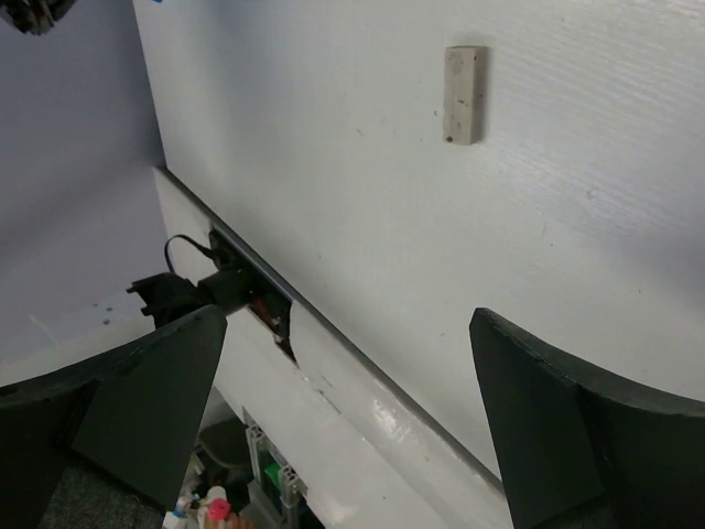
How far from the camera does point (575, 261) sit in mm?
248

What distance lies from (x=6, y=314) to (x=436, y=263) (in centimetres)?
74.2

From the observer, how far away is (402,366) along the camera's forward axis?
1.407ft

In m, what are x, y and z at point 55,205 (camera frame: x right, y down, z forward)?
(-0.475, -0.086, 0.663)

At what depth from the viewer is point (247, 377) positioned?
85.3cm

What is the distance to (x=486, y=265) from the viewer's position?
0.979 feet

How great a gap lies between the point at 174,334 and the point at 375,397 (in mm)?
400

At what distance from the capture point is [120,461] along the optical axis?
0.088m

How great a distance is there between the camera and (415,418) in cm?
43.8

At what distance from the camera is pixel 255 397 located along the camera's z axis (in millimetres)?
881

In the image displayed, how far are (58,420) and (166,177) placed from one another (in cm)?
71.7

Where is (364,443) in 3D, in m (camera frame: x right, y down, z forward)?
(0.003, 0.241, 0.570)

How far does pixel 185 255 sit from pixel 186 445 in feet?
2.445

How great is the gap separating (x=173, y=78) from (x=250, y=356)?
47.1cm

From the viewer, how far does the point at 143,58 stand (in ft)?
2.076

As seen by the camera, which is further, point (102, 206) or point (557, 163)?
point (102, 206)

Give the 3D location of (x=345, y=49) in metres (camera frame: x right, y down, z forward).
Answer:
(-0.012, -0.155, 0.314)

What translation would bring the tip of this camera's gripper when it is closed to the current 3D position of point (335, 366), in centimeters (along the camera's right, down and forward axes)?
(-2.7, 10.9, 37.7)

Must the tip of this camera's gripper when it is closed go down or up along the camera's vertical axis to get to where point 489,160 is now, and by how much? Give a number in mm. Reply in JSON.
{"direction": "up", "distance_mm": 81}

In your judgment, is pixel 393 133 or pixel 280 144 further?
pixel 280 144

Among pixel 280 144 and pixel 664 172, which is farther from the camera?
pixel 280 144

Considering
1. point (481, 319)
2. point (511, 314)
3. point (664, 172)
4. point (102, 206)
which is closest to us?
point (481, 319)

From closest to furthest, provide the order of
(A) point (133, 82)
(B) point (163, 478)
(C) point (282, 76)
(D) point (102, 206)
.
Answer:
(B) point (163, 478)
(C) point (282, 76)
(A) point (133, 82)
(D) point (102, 206)

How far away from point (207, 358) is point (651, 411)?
11.7cm

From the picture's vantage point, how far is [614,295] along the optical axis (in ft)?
0.784

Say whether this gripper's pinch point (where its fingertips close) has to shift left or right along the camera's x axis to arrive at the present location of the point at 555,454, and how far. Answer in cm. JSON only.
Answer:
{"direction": "right", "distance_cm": 4.4}

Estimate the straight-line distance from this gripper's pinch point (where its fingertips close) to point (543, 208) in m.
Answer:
0.158
